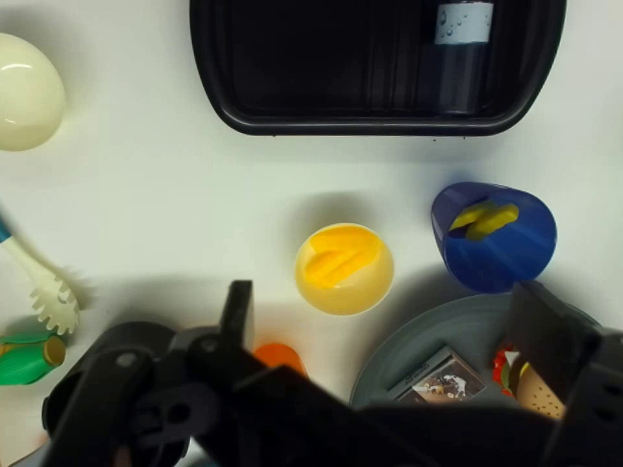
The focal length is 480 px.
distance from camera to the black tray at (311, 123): 355 millimeters
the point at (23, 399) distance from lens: 461 millimeters
